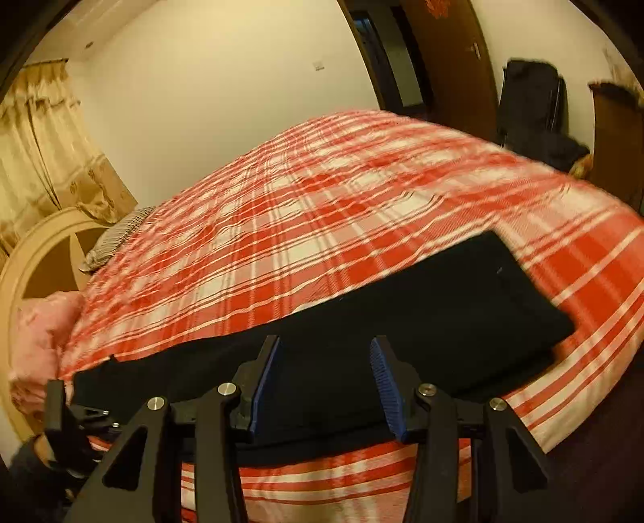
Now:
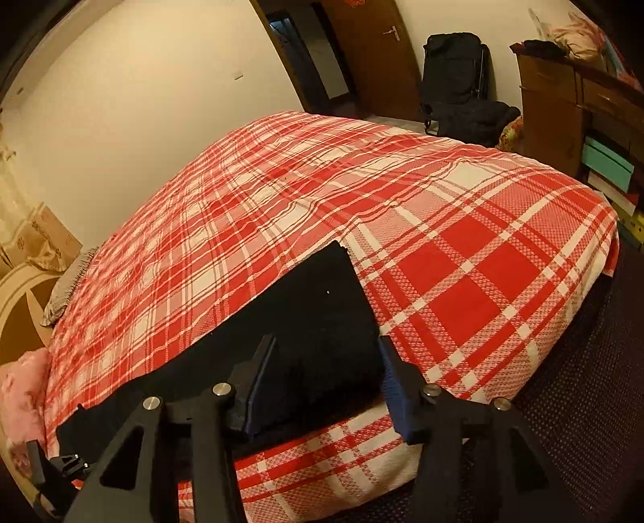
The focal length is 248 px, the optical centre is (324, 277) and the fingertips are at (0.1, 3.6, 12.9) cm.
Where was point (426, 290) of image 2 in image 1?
[570, 283]
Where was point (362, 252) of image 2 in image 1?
[512, 243]
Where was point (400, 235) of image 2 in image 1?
[539, 237]
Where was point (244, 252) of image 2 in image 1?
[355, 228]
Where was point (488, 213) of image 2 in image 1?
[601, 233]
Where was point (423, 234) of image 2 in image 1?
[558, 240]
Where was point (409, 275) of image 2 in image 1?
[555, 269]
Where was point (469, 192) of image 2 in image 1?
[584, 213]
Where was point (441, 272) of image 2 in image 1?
[578, 271]
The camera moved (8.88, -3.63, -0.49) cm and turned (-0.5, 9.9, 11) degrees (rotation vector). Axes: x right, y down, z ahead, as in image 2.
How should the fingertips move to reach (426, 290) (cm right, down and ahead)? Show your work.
Match in image 1: (570, 283)
Lens distortion: too large to triangulate
Depth by eye ≈ 14.2 cm
Right of the camera ≈ 6.2 cm
Down from the camera ≈ 0.8 cm
From the fingertips = (right, down, depth) - fingertips = (6.2, 0.8, 14.2) - (0.1, 3.6, 12.9) = (6.1, -2.8, 1.3) cm
Between the fingers? no
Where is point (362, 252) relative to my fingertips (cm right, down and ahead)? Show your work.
Match in image 1: (512, 243)
Lens distortion: too large to triangulate
Depth by eye ≈ 19.3 cm
Right of the camera = (x - centre x) * depth / focal length = (362 - 324) * 19.3 / 248 = 3.0 cm
Down from the camera = (y - centre y) * depth / focal length = (252 - 277) * 19.3 / 248 = -1.9 cm
From the fingertips = (right, down, depth) - fingertips = (3.0, -1.9, 19.3) - (0.1, 3.6, 12.9) = (2.9, -5.5, 6.4) cm
Between the fingers? no
